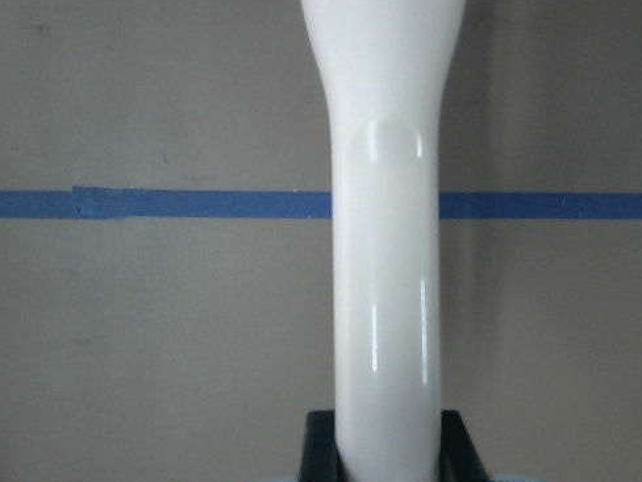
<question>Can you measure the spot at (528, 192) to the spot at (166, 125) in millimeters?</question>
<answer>About 127 mm</answer>
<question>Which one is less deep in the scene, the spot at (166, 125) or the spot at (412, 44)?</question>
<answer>The spot at (412, 44)</answer>
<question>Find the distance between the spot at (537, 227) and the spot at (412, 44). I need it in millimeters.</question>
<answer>About 109 mm</answer>
